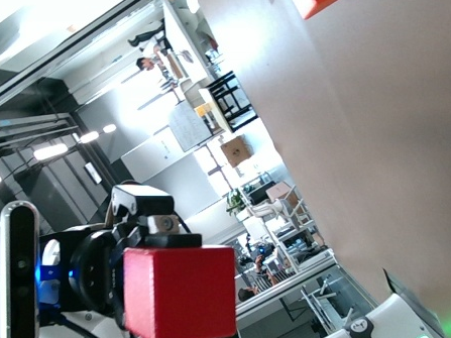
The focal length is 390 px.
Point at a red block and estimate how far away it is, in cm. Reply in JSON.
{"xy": [180, 289], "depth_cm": 20.5}
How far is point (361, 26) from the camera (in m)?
0.43
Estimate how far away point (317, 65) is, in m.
0.61
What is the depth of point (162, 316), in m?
0.20
